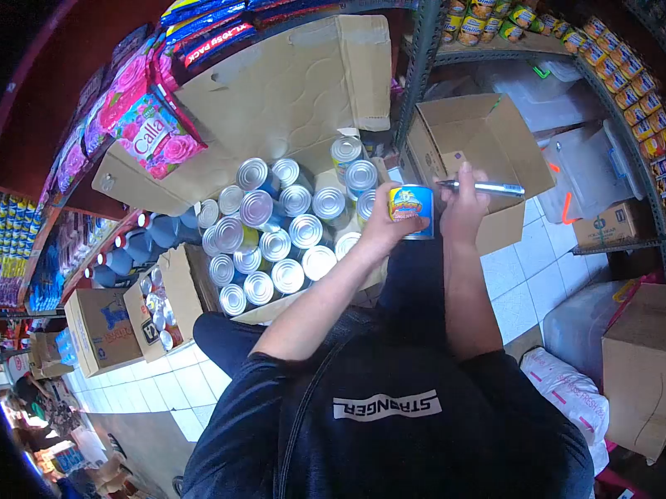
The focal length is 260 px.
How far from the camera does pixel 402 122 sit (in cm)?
63.7

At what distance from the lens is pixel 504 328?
78.1cm

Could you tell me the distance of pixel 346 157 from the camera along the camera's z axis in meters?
0.557

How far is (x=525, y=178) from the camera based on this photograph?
0.569 metres

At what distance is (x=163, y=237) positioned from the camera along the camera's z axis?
743 millimetres

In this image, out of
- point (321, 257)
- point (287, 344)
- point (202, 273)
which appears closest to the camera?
point (287, 344)

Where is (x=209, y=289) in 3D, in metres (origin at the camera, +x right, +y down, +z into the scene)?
(-0.413, 0.128, 0.766)

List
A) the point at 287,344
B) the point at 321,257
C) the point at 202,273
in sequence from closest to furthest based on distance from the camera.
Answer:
the point at 287,344 → the point at 321,257 → the point at 202,273

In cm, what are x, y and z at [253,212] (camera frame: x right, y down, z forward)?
(-15.7, -7.2, 47.8)

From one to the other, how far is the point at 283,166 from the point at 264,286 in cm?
27.0

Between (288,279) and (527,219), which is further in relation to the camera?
(527,219)

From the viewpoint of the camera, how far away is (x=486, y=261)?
2.689ft

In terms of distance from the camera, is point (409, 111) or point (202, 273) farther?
point (202, 273)

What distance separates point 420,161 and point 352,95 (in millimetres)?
282

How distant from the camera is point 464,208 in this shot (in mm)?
299

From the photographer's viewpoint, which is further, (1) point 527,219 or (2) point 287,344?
(1) point 527,219

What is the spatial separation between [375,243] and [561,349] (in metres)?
0.887

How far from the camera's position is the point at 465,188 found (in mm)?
294

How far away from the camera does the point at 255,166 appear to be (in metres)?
0.483

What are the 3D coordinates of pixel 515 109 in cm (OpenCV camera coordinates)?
(47.1, -38.0, 47.1)

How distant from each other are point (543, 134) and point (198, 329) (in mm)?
1218

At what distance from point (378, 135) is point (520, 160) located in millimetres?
436

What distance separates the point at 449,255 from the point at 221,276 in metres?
0.494
